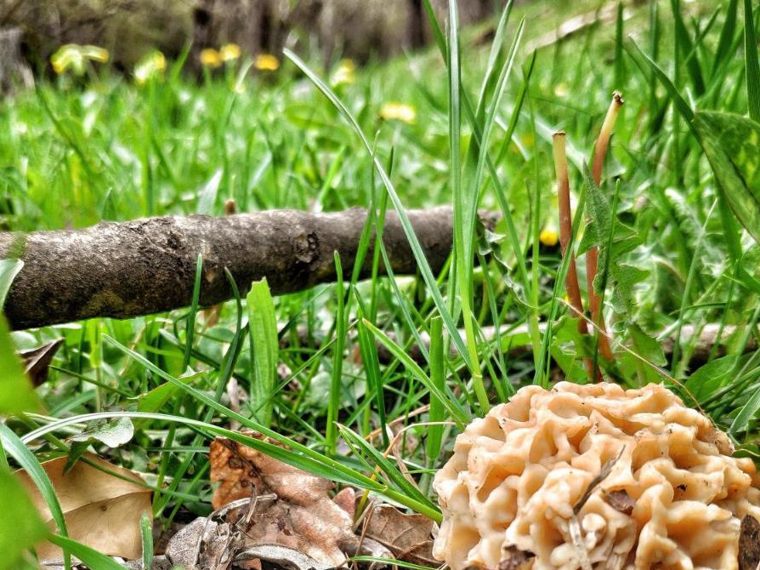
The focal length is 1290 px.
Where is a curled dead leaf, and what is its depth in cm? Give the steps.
Position in the image: (290, 507)
Edge pixels: (210, 453), (352, 550)
Size in pixels = sqrt((352 - 210)^2 + (550 - 453)^2) = 172 px
Actual size ≈ 4.8 cm
Distance from the camera = focal length * actual size / size in pixels = 1290 * 4.8 / 172 = 36.0 cm
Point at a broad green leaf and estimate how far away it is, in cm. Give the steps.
Position in the image: (262, 350)
Edge pixels: (261, 279), (264, 424)
Size in pixels = sqrt((264 - 261)^2 + (424 - 279)^2) = 145 px
Actual size ≈ 4.1 cm
Distance from the camera = focal length * actual size / size in pixels = 1290 * 4.1 / 145 = 36.5 cm
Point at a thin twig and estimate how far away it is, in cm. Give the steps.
Position in the image: (596, 250)
Edge pixels: (596, 377), (614, 91)
Size in pixels = sqrt((614 - 596)^2 + (377 - 91)^2) = 287 px
Actual size ≈ 7.6 cm
Distance from the camera = focal length * actual size / size in pixels = 1290 * 7.6 / 287 = 34.2 cm
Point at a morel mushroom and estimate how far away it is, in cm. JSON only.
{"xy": [602, 532], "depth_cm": 28.7}
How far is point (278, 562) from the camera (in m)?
0.34
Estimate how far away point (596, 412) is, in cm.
30.4
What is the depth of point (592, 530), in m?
0.28
